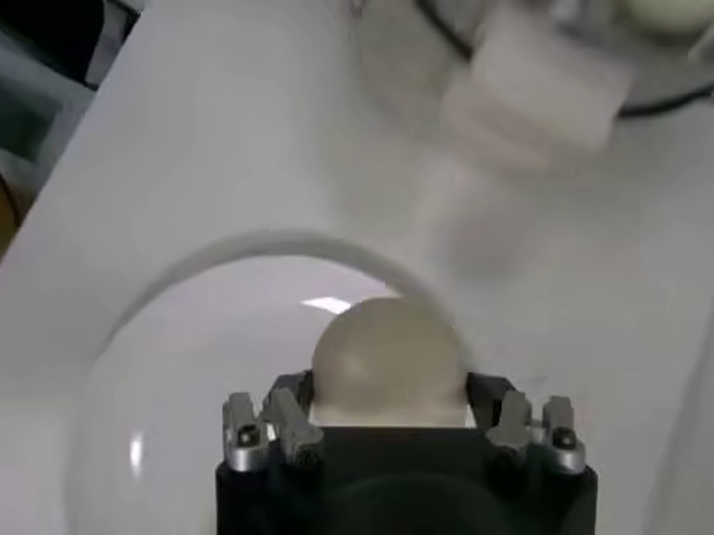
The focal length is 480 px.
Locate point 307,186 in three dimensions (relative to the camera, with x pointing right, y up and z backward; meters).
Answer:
(-0.043, 0.070, -0.413)

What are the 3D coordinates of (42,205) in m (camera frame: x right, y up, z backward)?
(-0.251, 0.049, -0.383)

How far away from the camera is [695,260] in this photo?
0.46 meters

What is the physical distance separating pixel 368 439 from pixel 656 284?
41.4 centimetres

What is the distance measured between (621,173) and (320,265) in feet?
1.01

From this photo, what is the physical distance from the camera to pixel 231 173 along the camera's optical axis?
1.330 feet

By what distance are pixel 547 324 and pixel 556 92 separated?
10.10 inches

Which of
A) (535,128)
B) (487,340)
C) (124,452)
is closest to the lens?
(535,128)

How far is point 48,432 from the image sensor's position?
0.37m

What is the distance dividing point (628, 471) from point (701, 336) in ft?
0.49

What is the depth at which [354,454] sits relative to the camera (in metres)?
0.15

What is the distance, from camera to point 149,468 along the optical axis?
373 millimetres

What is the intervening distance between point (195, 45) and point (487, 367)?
1.245 ft

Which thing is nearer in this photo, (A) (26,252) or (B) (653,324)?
(A) (26,252)

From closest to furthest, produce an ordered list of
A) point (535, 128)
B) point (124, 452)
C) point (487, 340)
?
1. point (535, 128)
2. point (124, 452)
3. point (487, 340)

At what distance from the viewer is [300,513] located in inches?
4.77

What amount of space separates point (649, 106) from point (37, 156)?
95.1 cm

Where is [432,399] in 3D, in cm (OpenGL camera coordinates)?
(3.5, -6.1, -21.8)

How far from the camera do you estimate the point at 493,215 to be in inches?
17.08

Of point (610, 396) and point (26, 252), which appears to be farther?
point (610, 396)

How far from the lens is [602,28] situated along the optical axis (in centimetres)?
21.3

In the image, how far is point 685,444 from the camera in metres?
0.43
